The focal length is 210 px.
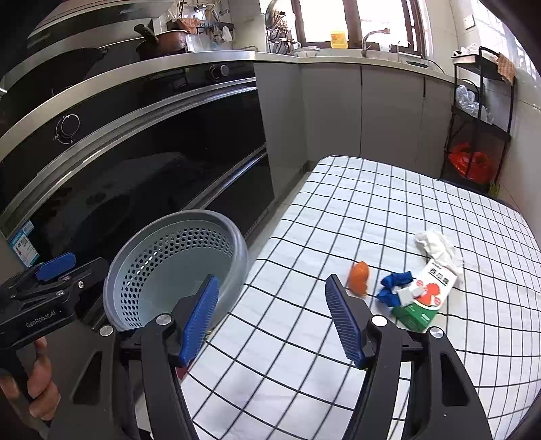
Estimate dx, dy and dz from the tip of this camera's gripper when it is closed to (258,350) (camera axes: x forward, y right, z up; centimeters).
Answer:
(7.9, -1.6, -9.7)

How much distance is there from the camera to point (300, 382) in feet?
0.570

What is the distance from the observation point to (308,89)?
3.327 feet

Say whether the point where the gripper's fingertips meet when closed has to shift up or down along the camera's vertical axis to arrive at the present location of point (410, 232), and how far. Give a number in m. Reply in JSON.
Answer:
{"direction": "up", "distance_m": 0.034}

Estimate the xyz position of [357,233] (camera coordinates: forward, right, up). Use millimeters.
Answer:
(323, 141, -3)

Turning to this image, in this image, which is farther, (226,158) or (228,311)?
(226,158)

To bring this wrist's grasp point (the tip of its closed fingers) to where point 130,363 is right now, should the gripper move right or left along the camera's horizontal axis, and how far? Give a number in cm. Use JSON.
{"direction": "left", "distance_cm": 5.5}

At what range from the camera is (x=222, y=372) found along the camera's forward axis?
0.189 meters

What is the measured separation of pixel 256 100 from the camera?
696 mm

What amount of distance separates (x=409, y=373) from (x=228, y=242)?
343 mm

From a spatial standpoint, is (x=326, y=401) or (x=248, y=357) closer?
(x=326, y=401)

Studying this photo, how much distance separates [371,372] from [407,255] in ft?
0.942

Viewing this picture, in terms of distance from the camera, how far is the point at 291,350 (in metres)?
0.204

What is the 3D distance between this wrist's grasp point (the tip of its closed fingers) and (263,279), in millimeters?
154

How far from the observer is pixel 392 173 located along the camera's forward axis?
1.443 ft

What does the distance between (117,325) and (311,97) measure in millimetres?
1325

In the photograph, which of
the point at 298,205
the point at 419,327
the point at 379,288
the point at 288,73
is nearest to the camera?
the point at 419,327

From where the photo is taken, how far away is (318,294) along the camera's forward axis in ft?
0.831

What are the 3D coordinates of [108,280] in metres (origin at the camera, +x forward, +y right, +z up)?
(0.276, -0.288, -0.087)

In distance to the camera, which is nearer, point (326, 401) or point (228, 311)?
point (326, 401)

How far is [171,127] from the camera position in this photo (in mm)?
434

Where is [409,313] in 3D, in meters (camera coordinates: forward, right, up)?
(0.184, 0.157, -0.094)

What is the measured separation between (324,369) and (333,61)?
1273mm

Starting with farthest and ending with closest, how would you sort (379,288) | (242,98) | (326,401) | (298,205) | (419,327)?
(242,98) → (298,205) → (379,288) → (419,327) → (326,401)

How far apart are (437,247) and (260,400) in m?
0.307

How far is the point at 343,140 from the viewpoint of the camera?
1.137 m

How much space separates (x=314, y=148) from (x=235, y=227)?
44.45 inches
